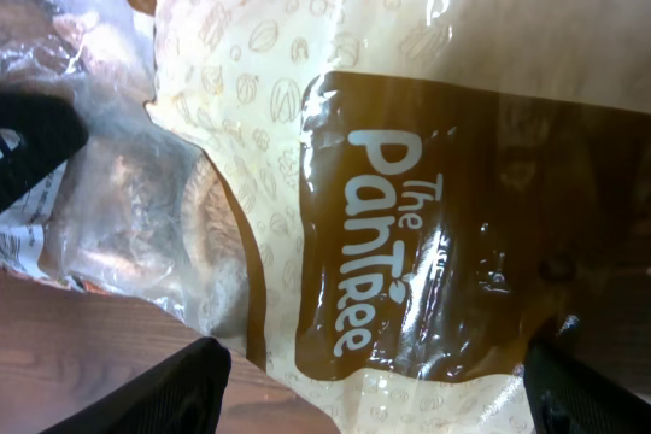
| the white label at pixel column 22, row 221 alignment move from the gripper axis (centimetres; count right and up as positive) | (-12, 1) |
| gripper advance to level with the white label at pixel column 22, row 221 (centimetres) | 5 |
